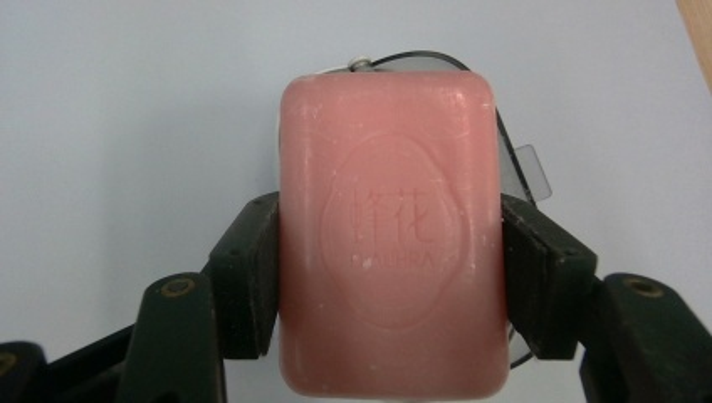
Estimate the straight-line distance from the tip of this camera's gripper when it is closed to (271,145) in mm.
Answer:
97

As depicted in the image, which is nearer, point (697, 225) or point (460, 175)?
point (460, 175)

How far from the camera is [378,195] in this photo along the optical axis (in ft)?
0.24

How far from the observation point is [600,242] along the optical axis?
19.6 cm

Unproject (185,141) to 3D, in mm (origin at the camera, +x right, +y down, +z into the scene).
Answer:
(-84, -30, 181)

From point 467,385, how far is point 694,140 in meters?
0.25

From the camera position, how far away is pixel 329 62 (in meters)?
0.20

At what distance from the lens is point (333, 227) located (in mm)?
73

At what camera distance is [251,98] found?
0.19m

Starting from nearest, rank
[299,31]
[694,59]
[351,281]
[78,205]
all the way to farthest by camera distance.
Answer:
[351,281] → [78,205] → [299,31] → [694,59]

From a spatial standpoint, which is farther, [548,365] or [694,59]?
[694,59]

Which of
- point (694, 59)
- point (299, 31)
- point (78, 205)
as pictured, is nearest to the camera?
point (78, 205)

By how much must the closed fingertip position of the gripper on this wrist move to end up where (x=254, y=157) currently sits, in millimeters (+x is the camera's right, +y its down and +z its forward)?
(-59, -31, 71)

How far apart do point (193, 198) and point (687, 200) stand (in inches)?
10.71

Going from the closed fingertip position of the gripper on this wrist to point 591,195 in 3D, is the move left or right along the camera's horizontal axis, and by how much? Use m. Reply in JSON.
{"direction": "right", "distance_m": 0.123}

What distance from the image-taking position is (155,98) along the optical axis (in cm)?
18.4

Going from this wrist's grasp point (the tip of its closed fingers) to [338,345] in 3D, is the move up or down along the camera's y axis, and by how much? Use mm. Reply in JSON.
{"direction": "down", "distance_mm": 20}

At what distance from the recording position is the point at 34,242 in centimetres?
16.3

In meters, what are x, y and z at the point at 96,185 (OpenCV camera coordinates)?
(-0.122, -0.008, 0.171)

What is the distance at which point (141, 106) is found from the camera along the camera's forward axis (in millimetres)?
182

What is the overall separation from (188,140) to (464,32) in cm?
16.7

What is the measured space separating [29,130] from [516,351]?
0.26 m

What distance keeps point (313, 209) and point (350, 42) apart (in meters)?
0.16

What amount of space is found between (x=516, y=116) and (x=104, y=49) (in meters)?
0.22

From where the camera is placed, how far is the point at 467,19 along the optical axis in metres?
0.22

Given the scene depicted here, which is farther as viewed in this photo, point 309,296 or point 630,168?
point 630,168

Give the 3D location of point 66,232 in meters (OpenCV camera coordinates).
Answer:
(-0.132, 0.014, 0.165)
